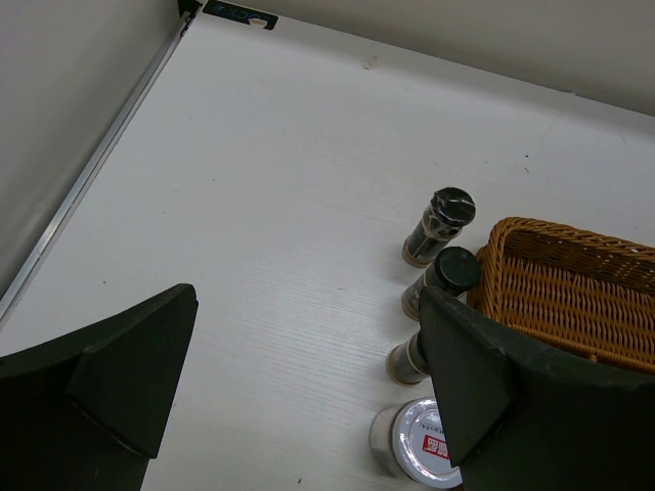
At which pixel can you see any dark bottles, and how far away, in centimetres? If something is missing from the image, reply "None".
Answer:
(440,220), 36.6 cm
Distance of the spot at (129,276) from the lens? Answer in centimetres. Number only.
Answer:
41.3
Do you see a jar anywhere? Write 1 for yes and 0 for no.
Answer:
1
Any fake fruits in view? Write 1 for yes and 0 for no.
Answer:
0
